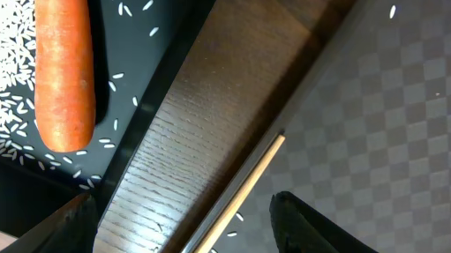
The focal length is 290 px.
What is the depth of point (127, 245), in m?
0.20
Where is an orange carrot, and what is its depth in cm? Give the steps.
Position in the image: (63, 44)
Edge pixels: (36, 49), (91, 49)
Apparent size = 91 - 36 = 55 px
True size: about 2.7 cm
Depth = focal length * true size / apparent size = 290 * 2.7 / 55 = 14.2 cm
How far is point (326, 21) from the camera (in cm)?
16.4
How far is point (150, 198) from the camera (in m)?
0.19
